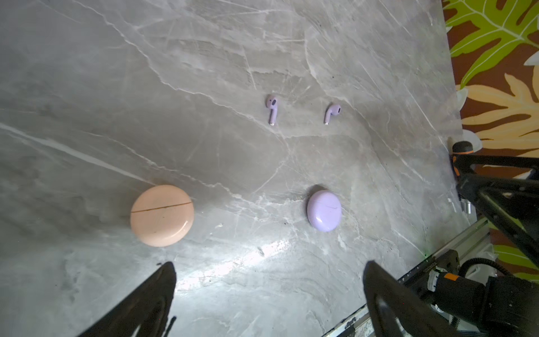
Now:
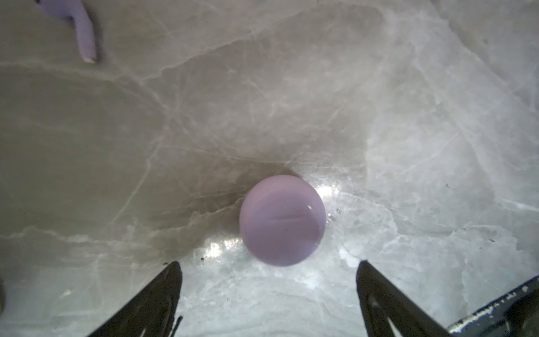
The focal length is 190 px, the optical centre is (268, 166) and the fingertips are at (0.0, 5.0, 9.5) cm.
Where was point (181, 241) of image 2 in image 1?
[279, 211]
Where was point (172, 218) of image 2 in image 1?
[278, 198]
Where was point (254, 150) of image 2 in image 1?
[314, 178]
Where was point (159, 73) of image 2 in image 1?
[290, 137]
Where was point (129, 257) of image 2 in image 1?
[255, 213]
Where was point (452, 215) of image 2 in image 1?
[377, 231]
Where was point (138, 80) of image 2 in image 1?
[283, 136]
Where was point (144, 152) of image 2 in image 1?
[276, 165]
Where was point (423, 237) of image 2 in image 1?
[368, 239]
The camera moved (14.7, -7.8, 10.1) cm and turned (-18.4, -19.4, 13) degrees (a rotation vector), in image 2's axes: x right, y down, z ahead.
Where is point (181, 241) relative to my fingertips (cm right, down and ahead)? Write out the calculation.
Same point in image 1: (279, 211)
Lens distortion: small
Without the rotation = (279, 211) rotated by (18.4, 19.4, -13) degrees = (350, 139)
Parallax in x = 350 - 181 = 169 px
Pixels from centre = 350 - 268 = 82 px
Depth = (focal length · move right - pixels from centre · move ahead) / parallax = (190 · 14.7 - 82 · 10.1) / 169 = (2793 - 828.2) / 169 = 1964.8 / 169 = 11.6 cm
Right of the camera ≈ -5.3 cm
Down from the camera ≈ 4.3 cm
From the fingertips = (right, down, depth) - fingertips = (-5.3, 4.3, 11.6) - (0.0, 5.0, 9.5) = (-5.3, -0.7, 2.1) cm
Is that point where the fingertips would close? no
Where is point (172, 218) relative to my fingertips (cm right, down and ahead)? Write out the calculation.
Same point in image 1: (278, 198)
Lens distortion: small
Without the rotation = (278, 198) rotated by (18.4, 19.4, -13) degrees = (347, 125)
Parallax in x = 347 - 172 = 175 px
Pixels from centre = 347 - 268 = 79 px
Depth = (focal length · move right - pixels from centre · move ahead) / parallax = (190 · 14.7 - 79 · 10.1) / 175 = (2793 - 797.9) / 175 = 1995.1 / 175 = 11.4 cm
Right of the camera ≈ -5.8 cm
Down from the camera ≈ 2.9 cm
From the fingertips = (right, down, depth) - fingertips = (-5.8, 2.9, 11.4) - (0.0, 5.0, 9.5) = (-5.8, -2.1, 1.9) cm
Is that point where the fingertips would close? no
